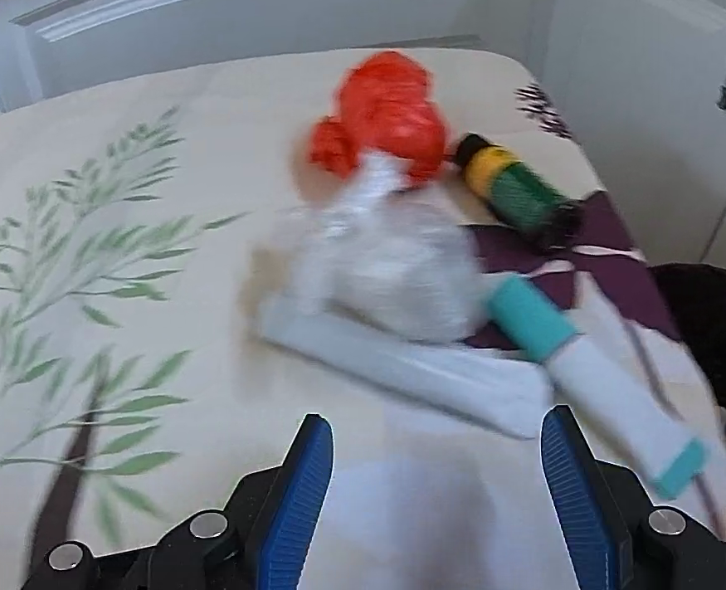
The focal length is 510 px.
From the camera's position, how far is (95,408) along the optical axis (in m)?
0.155

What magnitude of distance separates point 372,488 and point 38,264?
19.0 cm

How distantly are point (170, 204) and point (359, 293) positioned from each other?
0.436ft

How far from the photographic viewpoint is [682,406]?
13.8 centimetres

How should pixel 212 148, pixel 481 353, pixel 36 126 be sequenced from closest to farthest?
pixel 481 353 → pixel 212 148 → pixel 36 126

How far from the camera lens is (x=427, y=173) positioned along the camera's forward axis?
20.8 centimetres

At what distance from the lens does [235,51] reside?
1.911 feet

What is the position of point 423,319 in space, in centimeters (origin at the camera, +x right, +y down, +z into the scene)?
(1.7, 0.7, 14.7)

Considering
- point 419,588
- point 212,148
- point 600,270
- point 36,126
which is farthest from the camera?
point 36,126

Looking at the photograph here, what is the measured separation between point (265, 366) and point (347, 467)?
45 millimetres

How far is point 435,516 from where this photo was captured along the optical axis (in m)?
0.125

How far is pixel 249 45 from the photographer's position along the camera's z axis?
582 millimetres

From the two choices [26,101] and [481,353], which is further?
[26,101]

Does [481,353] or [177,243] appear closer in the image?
[481,353]

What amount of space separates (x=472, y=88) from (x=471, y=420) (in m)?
0.229

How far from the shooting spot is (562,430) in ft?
0.327

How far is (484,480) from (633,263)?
11.2cm

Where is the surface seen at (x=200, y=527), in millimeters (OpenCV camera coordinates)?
(-29, 39, 77)

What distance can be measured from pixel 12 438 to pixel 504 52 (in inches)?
30.04

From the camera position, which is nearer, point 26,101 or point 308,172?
point 308,172

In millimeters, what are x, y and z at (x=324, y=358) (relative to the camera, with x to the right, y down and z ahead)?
(-12, 20, 161)

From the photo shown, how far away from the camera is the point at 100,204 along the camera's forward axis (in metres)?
0.237

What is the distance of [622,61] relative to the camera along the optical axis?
551mm
